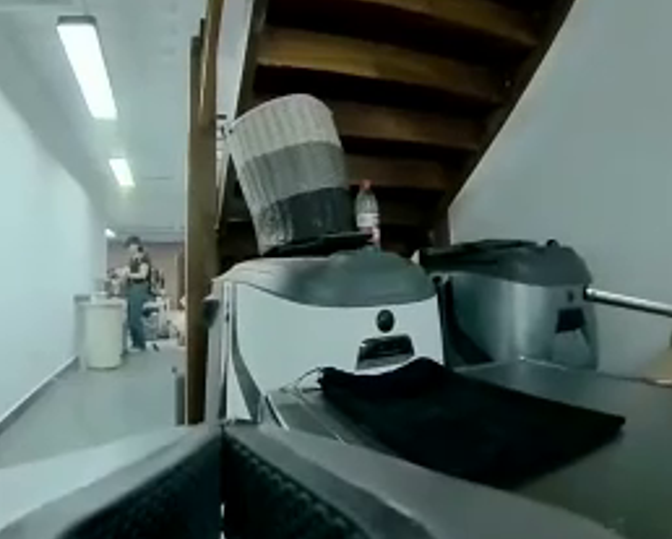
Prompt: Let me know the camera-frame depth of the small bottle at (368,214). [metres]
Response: I'd estimate 1.16 metres.

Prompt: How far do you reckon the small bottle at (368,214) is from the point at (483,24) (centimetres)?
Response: It's about 94 centimetres.

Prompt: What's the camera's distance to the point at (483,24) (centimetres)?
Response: I'd estimate 137 centimetres.

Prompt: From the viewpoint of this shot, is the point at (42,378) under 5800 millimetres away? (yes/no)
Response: yes

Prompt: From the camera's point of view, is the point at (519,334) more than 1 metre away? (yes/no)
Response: yes

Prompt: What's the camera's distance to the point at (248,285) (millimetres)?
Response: Somewhere near 984 millimetres.

